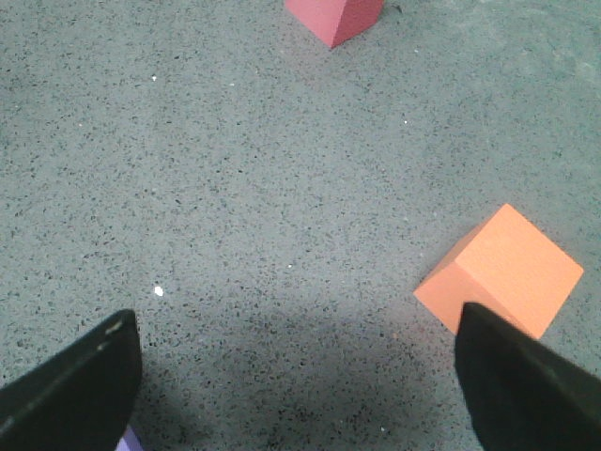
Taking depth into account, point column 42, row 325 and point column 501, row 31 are 0.475 m apart.
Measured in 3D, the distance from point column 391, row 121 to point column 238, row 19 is 0.160 m.
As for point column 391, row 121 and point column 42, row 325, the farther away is point column 391, row 121.
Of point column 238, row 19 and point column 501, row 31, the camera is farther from point column 501, row 31.
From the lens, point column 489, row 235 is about 0.275 m away.
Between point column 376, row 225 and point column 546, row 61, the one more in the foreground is point column 376, row 225.
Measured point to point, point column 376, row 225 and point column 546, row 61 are 0.277 m apart.
